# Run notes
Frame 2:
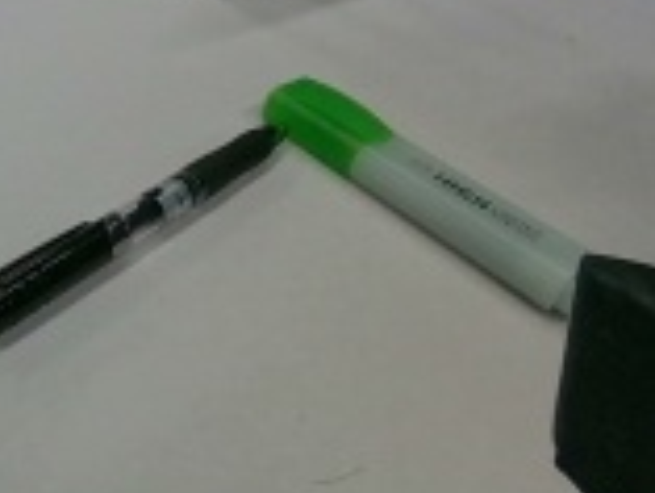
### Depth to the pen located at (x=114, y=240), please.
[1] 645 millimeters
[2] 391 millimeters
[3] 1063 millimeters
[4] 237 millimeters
4

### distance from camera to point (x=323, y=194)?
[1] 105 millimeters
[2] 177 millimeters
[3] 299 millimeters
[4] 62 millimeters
3

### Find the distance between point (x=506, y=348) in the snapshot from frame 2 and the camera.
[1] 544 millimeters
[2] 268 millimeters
2

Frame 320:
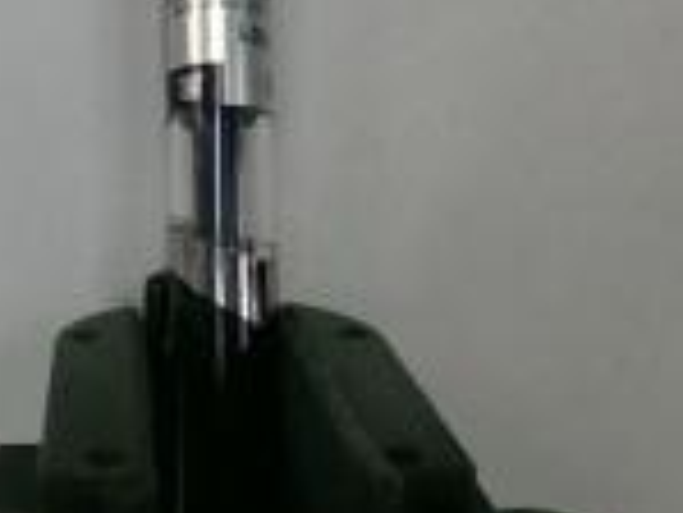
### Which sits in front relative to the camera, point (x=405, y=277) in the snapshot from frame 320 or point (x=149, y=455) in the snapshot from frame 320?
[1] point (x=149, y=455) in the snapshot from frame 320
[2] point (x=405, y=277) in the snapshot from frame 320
1

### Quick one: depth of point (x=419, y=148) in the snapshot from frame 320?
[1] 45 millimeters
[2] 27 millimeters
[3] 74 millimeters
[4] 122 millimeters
4

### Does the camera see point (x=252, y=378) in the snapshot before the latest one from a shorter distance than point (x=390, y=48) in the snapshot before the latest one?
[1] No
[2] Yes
2

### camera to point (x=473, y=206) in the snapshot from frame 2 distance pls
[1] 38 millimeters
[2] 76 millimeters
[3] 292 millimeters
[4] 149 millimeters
3

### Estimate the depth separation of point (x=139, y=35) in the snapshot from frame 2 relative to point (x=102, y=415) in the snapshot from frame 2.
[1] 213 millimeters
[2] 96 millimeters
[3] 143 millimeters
3

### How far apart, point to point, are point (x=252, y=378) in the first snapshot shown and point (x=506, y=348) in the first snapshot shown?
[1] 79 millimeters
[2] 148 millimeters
1

